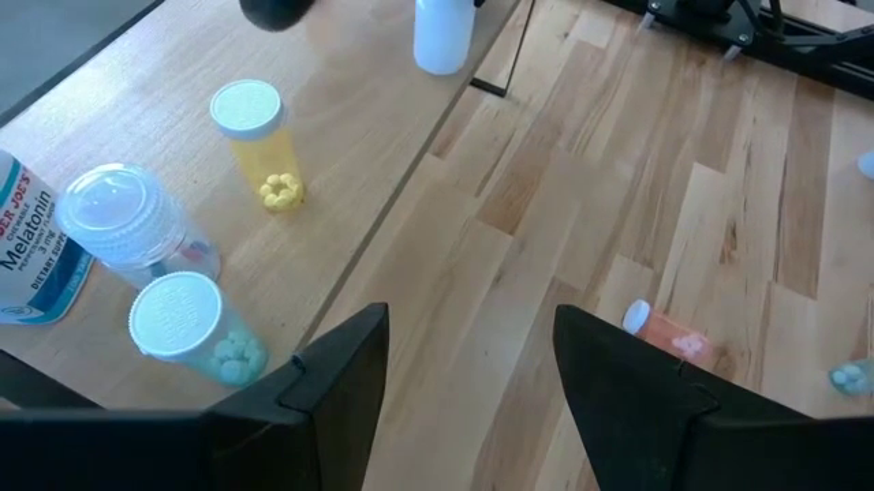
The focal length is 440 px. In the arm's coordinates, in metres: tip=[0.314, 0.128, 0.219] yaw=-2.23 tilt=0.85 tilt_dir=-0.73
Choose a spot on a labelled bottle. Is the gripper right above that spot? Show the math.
Labelled bottle: pixel (27, 246)
Spot straight below the gripper: (431, 434)
Gap right in the picture ≈ -0.158 m
Gap up in the picture ≈ 0.043 m
Picture right, in the arm's axes = (cos(yaw), sin(yaw)) = (cos(-2.23), sin(-2.23)) = (-0.612, -0.790)
Picture up, in the arm's axes = (-sin(yaw), cos(yaw)) = (0.790, -0.612)
Move = gap right × picture right + gap up × picture up = -0.158 × (-0.612, -0.790) + 0.043 × (0.790, -0.612) = (0.131, 0.099) m
Target = tip + move = (0.314, 0.128) + (0.131, 0.099) = (0.445, 0.227) m
Distance to move = √(0.131² + 0.099²) = 0.164 m
Lined up (within 0.02 m)? 0.164 ≥ 0.02, so no
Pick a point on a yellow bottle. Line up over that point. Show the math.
Yellow bottle: pixel (266, 142)
Spot straight below the gripper: (431, 434)
Gap right in the picture ≈ -0.076 m
Gap up in the picture ≈ 0.084 m
Picture right, in the arm's axes = (cos(yaw), sin(yaw)) = (cos(-2.23), sin(-2.23)) = (-0.612, -0.790)
Picture up, in the arm's axes = (-sin(yaw), cos(yaw)) = (0.790, -0.612)
Move = gap right × picture right + gap up × picture up = -0.076 × (-0.612, -0.790) + 0.084 × (0.790, -0.612) = (0.113, 0.009) m
Target = tip + move = (0.314, 0.128) + (0.113, 0.009) = (0.427, 0.137) m
Distance to move = √(0.113² + 0.009²) = 0.113 m
Lined up before the move (within 0.02 m)? 0.113 ≥ 0.02, so no
